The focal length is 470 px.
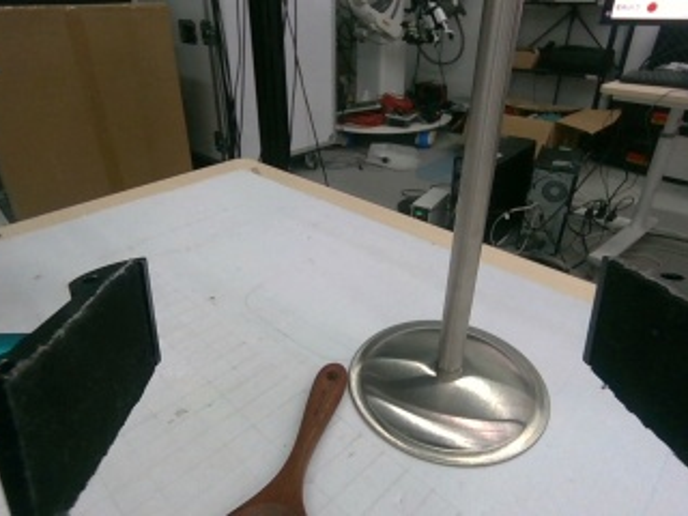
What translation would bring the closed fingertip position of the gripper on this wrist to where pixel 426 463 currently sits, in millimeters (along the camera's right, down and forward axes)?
(50, 126, 190)

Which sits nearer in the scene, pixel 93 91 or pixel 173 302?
pixel 173 302

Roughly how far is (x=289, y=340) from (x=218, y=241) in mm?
213

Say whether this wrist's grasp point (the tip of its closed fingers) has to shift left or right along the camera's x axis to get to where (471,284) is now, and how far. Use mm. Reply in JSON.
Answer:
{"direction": "right", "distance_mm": 81}

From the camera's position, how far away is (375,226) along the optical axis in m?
0.599

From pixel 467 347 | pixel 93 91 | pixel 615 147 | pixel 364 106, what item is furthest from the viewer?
pixel 364 106

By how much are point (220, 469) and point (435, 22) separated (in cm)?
309.5

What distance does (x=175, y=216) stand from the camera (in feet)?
2.072

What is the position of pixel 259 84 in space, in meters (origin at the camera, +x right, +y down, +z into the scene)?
(-0.283, -0.575, 1.537)

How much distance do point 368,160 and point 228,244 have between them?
239.6 cm

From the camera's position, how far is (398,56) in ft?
10.120

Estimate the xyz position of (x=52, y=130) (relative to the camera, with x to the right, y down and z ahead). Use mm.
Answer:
(-1130, -496, 1743)

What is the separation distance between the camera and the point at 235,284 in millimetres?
480

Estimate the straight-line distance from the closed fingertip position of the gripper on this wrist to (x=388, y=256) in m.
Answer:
0.424

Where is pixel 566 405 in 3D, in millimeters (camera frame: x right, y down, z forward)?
(161, 107, 345)

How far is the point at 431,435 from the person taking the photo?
0.317m

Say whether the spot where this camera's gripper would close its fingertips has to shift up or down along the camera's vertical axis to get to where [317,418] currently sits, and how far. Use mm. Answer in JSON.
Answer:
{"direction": "down", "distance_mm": 103}

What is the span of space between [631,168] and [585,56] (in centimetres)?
67.1

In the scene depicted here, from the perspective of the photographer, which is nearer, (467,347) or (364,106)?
(467,347)

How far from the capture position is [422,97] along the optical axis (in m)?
3.303

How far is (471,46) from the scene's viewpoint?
10.788 ft

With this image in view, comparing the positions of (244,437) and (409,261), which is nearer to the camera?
(244,437)

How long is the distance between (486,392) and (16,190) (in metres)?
2.004

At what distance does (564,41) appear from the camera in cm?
295.0

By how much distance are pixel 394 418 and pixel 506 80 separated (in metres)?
0.227

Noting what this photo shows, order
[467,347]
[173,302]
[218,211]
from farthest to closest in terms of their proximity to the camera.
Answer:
1. [218,211]
2. [173,302]
3. [467,347]

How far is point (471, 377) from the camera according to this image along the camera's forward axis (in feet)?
1.166
